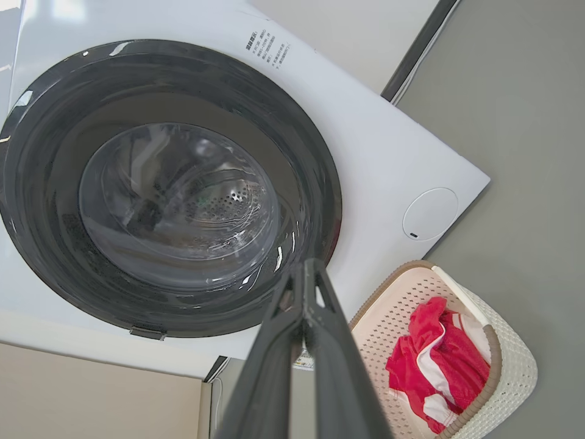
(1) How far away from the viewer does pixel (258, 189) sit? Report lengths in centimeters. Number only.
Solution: 50.9
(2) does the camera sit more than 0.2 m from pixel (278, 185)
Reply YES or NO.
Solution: YES.
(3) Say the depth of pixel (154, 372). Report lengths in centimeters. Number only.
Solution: 150.9
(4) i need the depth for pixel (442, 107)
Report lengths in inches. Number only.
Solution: 31.3
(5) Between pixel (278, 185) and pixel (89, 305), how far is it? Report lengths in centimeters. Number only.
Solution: 38.2
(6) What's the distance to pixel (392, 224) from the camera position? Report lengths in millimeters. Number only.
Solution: 564
